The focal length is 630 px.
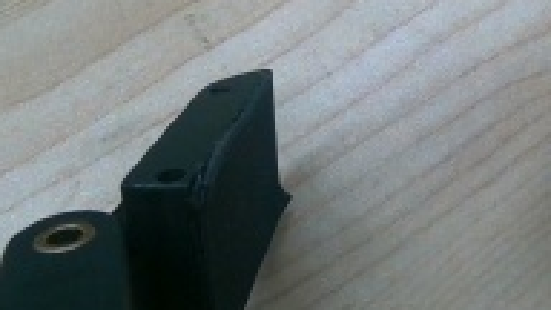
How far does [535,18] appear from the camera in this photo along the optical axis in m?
0.120

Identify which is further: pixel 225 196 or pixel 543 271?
pixel 543 271

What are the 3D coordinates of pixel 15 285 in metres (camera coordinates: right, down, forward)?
(-0.024, 0.012, 0.067)

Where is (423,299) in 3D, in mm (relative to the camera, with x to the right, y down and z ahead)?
(25, 24, 103)

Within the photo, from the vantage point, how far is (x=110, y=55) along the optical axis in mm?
133

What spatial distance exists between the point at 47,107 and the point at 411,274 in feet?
0.250

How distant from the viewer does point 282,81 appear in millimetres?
124

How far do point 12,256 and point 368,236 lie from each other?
0.057 meters

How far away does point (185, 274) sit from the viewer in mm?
74

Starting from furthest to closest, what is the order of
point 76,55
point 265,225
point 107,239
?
1. point 76,55
2. point 265,225
3. point 107,239

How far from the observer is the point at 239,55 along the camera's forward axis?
0.128 metres

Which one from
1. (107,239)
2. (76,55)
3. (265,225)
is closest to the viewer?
(107,239)

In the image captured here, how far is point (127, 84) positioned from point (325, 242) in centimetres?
5.1

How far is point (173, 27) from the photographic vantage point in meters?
0.133

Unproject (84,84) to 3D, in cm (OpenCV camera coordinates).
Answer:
(-3.6, -1.4, 13.0)

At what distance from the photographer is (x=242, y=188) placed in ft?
0.270

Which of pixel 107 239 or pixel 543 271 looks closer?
pixel 107 239

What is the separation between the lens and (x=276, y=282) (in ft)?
0.356

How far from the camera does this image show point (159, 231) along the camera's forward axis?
0.072m

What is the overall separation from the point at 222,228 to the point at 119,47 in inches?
2.69
